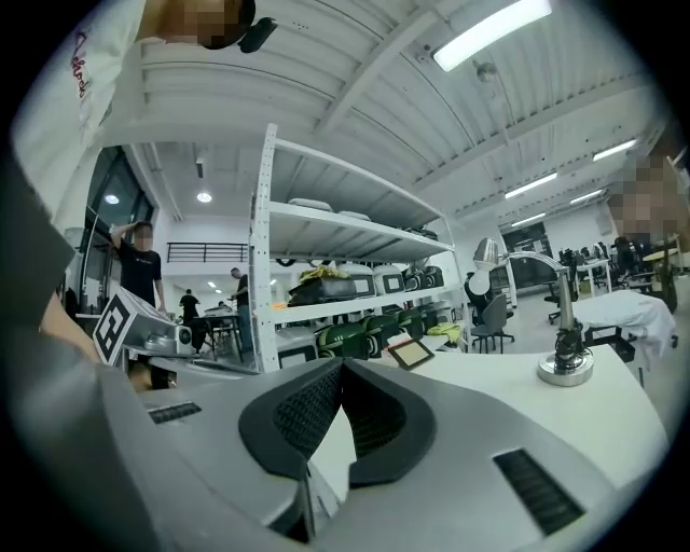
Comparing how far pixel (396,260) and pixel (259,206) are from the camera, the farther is pixel (396,260).
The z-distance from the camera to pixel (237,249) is 546 cm.
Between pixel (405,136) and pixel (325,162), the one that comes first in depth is pixel (325,162).
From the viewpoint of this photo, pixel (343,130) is 150 cm away.
